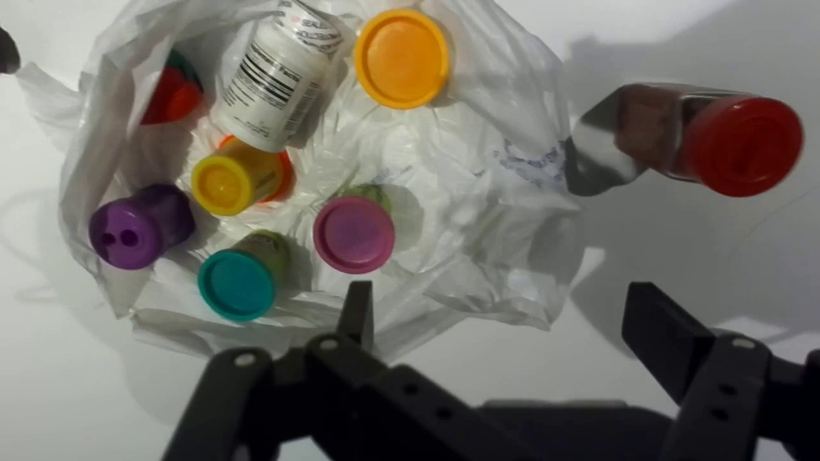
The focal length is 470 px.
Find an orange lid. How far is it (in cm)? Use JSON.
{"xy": [402, 58], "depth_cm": 25.2}
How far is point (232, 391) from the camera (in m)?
0.10
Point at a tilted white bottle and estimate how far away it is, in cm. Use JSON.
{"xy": [275, 84], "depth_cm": 26.6}
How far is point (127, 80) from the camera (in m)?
0.26
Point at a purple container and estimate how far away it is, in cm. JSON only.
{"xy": [138, 226], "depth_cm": 29.0}
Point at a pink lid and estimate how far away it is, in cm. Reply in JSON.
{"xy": [353, 235], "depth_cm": 29.3}
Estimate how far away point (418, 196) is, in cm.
32.8
